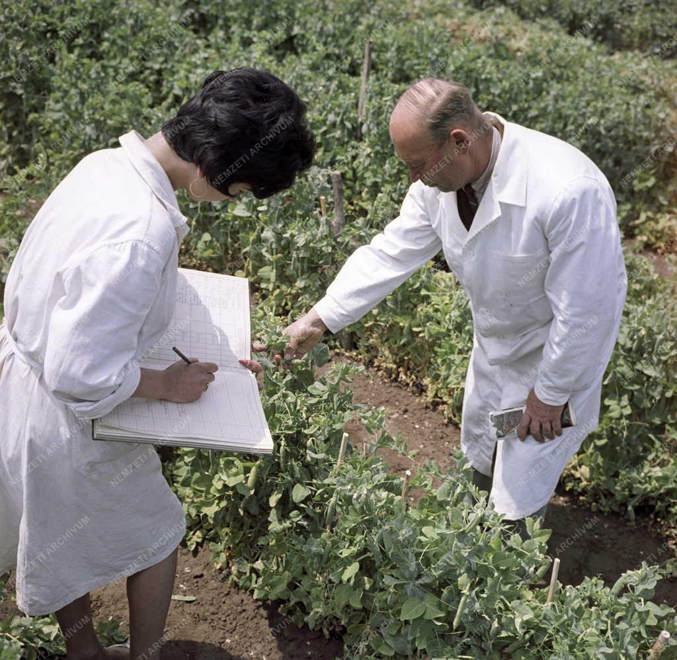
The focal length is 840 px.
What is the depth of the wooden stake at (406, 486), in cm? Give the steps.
Edge pixels: (409, 470), (403, 499)
Real span: about 9.8 cm
Span in the image = sqrt((409 - 403)^2 + (499 - 470)^2) = 30 px
Distance = focal length * real span / span in the image = 840 * 9.8 / 30 = 274.4 cm
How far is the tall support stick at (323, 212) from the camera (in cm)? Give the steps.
Edge pixels: (322, 195), (325, 225)
Real span: about 15.9 cm
Span in the image = sqrt((325 - 322)^2 + (225 - 195)^2) = 30 px
Distance = focal length * real span / span in the image = 840 * 15.9 / 30 = 445.2 cm
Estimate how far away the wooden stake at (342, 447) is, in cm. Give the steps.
Edge pixels: (346, 432), (339, 466)
Real span: about 11.3 cm
Span in the image = sqrt((346 - 339)^2 + (466 - 432)^2) = 35 px
Distance = focal length * real span / span in the image = 840 * 11.3 / 35 = 271.2 cm
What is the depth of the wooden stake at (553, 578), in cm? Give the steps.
Edge pixels: (557, 558), (548, 604)
Real span: about 13.5 cm
Span in the image = sqrt((557 - 548)^2 + (604 - 558)^2) = 47 px
Distance = focal length * real span / span in the image = 840 * 13.5 / 47 = 241.3 cm
